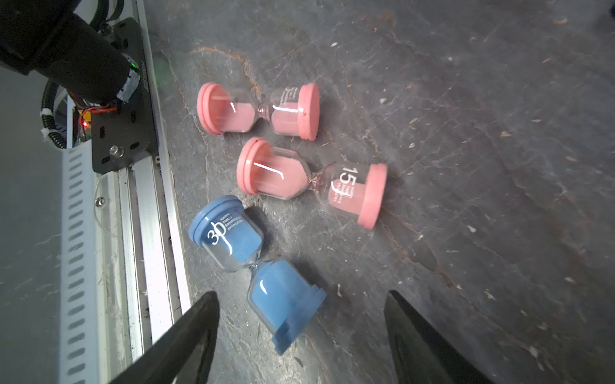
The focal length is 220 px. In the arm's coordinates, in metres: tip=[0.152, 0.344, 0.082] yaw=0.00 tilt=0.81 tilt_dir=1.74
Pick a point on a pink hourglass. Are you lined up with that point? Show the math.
Pink hourglass: at (274, 172)
Spot straight below the gripper: (314, 299)
Offset right in the picture ≈ -0.029 m
Offset up in the picture ≈ 0.077 m
Picture right, in the arm's axes = (cos(yaw), sin(yaw)) = (cos(0.00), sin(0.00)) = (1.000, 0.000)
Picture up, in the arm's axes = (-sin(yaw), cos(yaw)) = (0.000, 1.000)
Move = offset right · picture right + offset up · picture up = -0.029 · (1.000, 0.000) + 0.077 · (0.000, 1.000) = (-0.029, 0.077) m
Target = tip + move = (0.152, 0.344) + (-0.029, 0.077) = (0.123, 0.421) m
Distance to move = √((-0.029)² + 0.077²) = 0.082 m
Lined up (within 0.02 m)? 0.082 ≥ 0.02, so no
